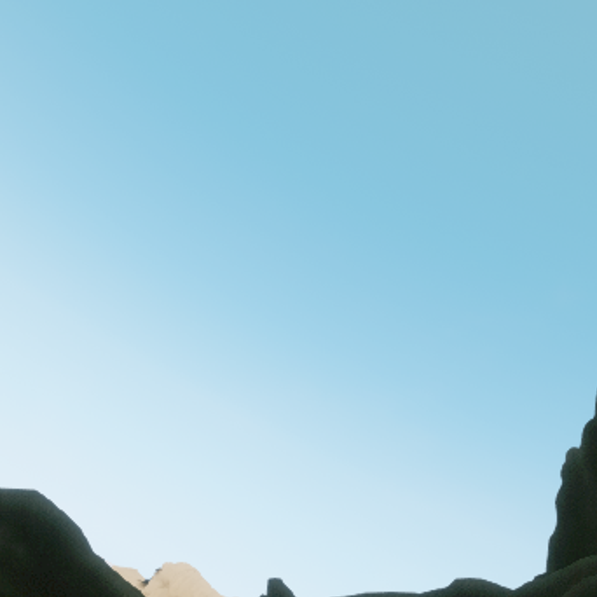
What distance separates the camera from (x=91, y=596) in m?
9.87

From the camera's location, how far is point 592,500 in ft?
87.3

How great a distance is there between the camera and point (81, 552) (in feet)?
34.3

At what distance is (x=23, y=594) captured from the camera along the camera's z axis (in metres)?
8.81

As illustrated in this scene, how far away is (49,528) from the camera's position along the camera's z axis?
33.9 feet

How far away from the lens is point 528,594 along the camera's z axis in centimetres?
1679

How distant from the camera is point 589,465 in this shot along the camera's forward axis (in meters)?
26.1
